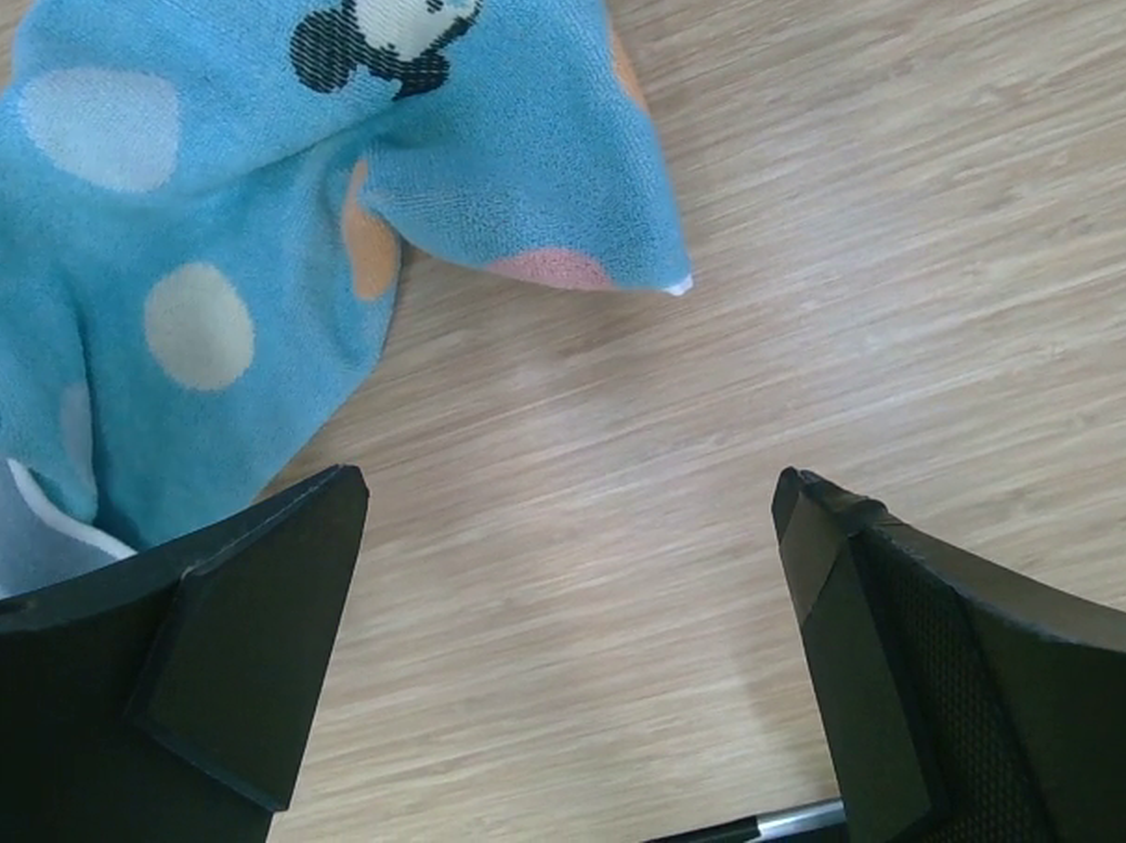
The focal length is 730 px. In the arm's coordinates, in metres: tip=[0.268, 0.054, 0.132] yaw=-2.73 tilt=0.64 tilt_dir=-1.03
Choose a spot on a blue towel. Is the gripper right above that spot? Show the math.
Blue towel: at (223, 136)
Where the gripper would land: (601, 367)
Gap right in the image ≈ -0.118 m
Gap up in the image ≈ 0.077 m
Image right, in the arm's axes = (cos(yaw), sin(yaw)) = (cos(-2.73), sin(-2.73)) = (-0.916, -0.400)
Image up, in the arm's axes = (-sin(yaw), cos(yaw)) = (0.400, -0.916)
Move = gap right × image right + gap up × image up = -0.118 × (-0.916, -0.400) + 0.077 × (0.400, -0.916) = (0.139, -0.023) m
Target = tip + move = (0.268, 0.054) + (0.139, -0.023) = (0.407, 0.031) m
Length of the move = √(0.139² + (-0.023)²) = 0.141 m
Lined up (within 0.02 m)? 0.141 ≥ 0.02, so no
